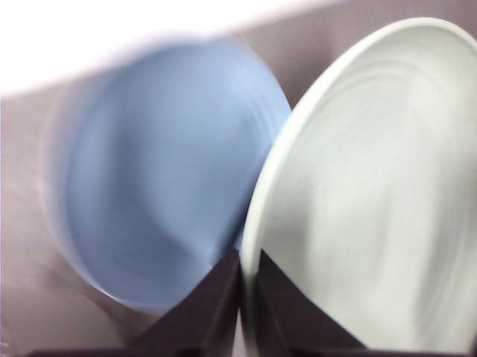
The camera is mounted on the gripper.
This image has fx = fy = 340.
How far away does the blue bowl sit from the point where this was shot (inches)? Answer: 10.1 in
